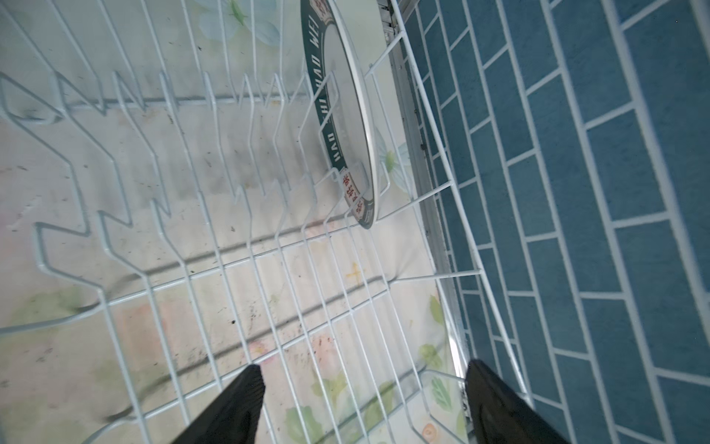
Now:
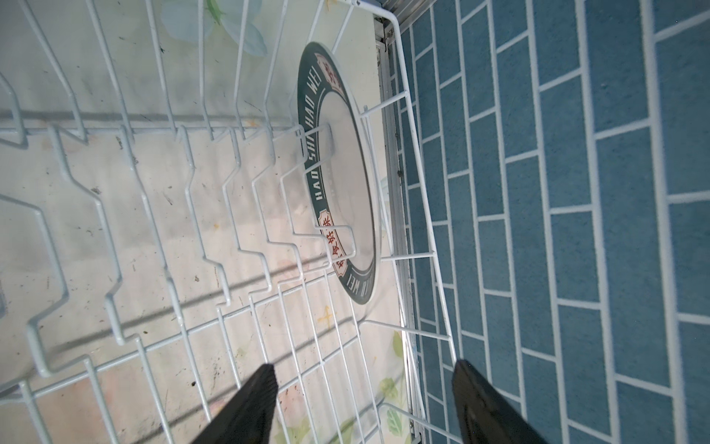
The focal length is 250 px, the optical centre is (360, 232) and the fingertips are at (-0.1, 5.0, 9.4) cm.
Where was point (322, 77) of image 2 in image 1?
[317, 20]
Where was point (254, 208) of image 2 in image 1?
[278, 169]
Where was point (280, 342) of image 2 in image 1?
[310, 293]
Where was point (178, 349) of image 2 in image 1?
[220, 289]
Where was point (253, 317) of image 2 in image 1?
[284, 268]
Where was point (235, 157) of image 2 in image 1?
[260, 126]
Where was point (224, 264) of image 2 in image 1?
[255, 217]
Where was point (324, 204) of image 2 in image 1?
[342, 161]
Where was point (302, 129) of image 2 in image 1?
[313, 92]
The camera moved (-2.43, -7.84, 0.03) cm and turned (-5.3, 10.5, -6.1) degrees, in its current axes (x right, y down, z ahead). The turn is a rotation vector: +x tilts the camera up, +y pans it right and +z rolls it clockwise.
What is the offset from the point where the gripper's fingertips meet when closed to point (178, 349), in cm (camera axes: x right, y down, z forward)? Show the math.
Match in image 1: (220, 289)
Lens distortion: small
Corrected for the turn = (220, 289) rotated by (5.3, -10.5, 6.1) degrees = (150, 252)
Shift in y = 252 - 349 = -97 px
Pixels from centre = 252 - 232 = 20 px
Depth = (focal length * move down - pixels from centre * move ahead) / shift = (250 * (-7.84) - 20 * 0.03) / (-97) = (-1960 - 0.6) / (-97) = -1960.6 / (-97) = 20.2 cm
Right of the camera ≈ -14.7 cm
Down from the camera ≈ 8.8 cm
From the fingertips = (right, down, depth) - fingertips = (-14.7, 8.8, 20.2) - (-0.1, 5.0, 9.4) = (-14.6, 3.8, 10.8) cm
If I closed now, would that point be between the fingertips? no
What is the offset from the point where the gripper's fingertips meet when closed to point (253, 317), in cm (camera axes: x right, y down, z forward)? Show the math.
Match in image 1: (284, 268)
Lens distortion: small
Corrected for the turn = (284, 268) rotated by (5.3, -10.5, 6.1) degrees = (229, 235)
Shift in y = 235 - 317 = -82 px
Pixels from centre = 235 - 232 = 3 px
Depth = (focal length * move down - pixels from centre * move ahead) / shift = (250 * (-7.84) - 3 * 0.03) / (-82) = (-1960 - 0.09) / (-82) = -1960.09 / (-82) = 23.9 cm
Right of the camera ≈ -10.3 cm
Down from the camera ≈ 7.6 cm
From the fingertips = (right, down, depth) - fingertips = (-10.3, 7.6, 23.9) - (-0.1, 5.0, 9.4) = (-10.2, 2.6, 14.5) cm
If I closed now, would that point be between the fingertips? no
